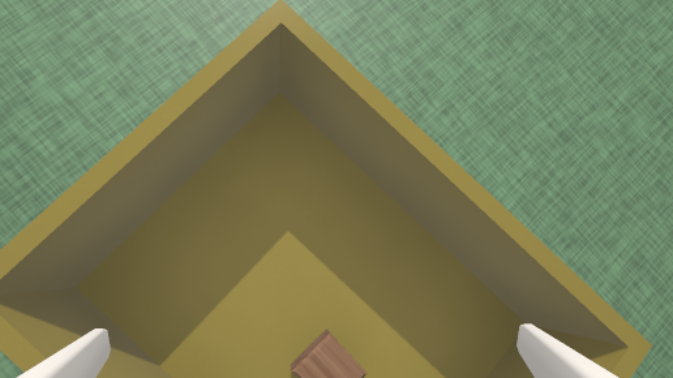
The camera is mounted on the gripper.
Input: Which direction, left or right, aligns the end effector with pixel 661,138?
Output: Looks like right.
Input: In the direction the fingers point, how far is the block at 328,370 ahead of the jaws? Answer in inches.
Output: About 1.8 inches.
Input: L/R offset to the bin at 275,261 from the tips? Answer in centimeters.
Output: Roughly 1.7 centimeters to the left for the bin at 275,261.
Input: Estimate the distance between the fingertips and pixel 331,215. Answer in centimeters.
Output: The gap is 8.6 centimeters.
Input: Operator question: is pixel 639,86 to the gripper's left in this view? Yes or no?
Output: no
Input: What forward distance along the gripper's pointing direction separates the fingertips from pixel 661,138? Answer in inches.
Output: About 4.8 inches.
